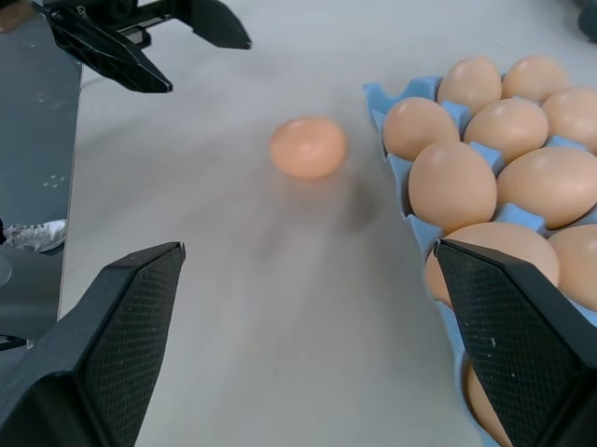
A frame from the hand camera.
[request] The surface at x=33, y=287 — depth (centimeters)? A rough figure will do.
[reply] The surface at x=33, y=287 sits about 40 centimeters away.
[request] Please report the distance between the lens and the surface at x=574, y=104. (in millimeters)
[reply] About 206 millimeters from the camera.
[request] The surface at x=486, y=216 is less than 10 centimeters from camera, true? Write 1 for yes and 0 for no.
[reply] 0
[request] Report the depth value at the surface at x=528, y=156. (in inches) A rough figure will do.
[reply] Close to 7 inches.
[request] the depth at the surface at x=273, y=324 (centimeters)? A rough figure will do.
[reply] Around 19 centimeters.
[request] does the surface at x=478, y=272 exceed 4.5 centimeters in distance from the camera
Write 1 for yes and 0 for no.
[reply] 1
